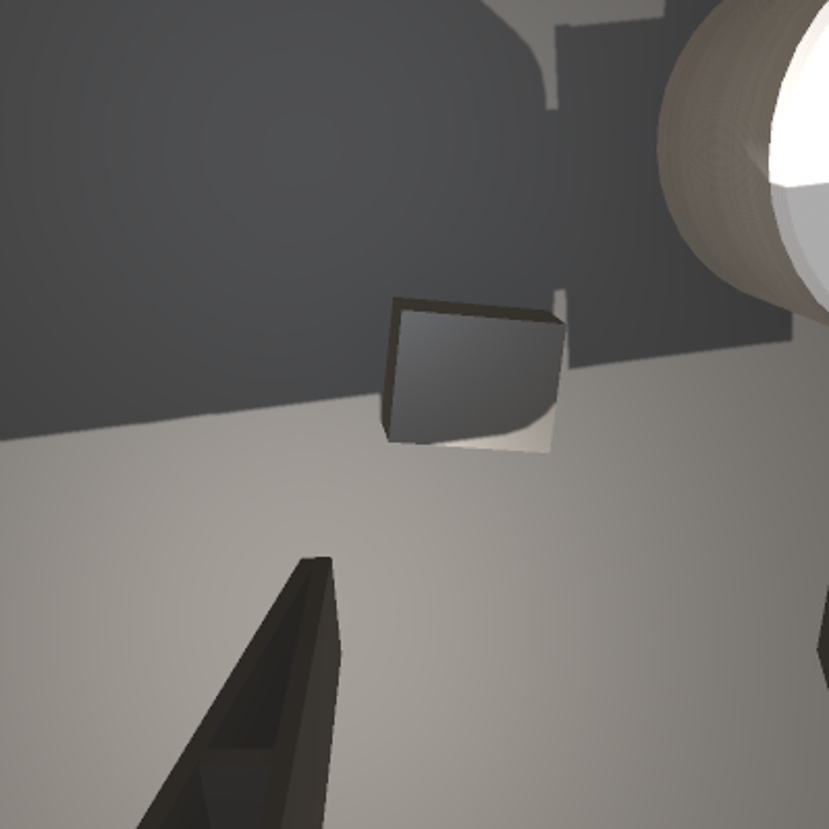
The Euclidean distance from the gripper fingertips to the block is 4.2 cm.
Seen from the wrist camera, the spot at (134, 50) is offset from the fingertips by 5.6 cm to the left.
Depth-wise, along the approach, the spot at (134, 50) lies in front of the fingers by 5.8 cm.
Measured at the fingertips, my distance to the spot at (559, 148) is 6.9 cm.
